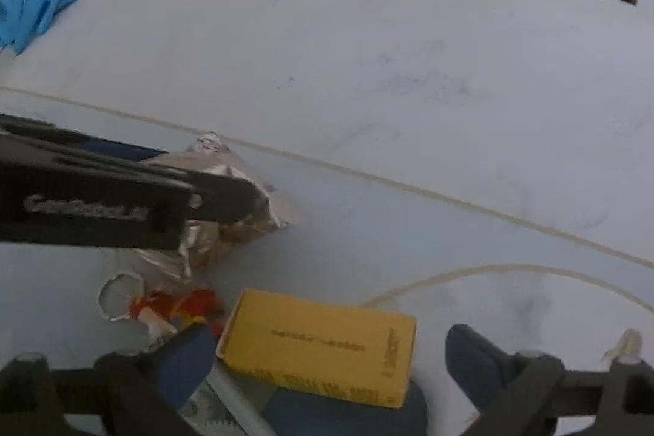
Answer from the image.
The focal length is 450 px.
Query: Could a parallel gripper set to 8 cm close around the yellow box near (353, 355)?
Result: yes
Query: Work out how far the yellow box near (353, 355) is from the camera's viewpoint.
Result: 14.3 cm
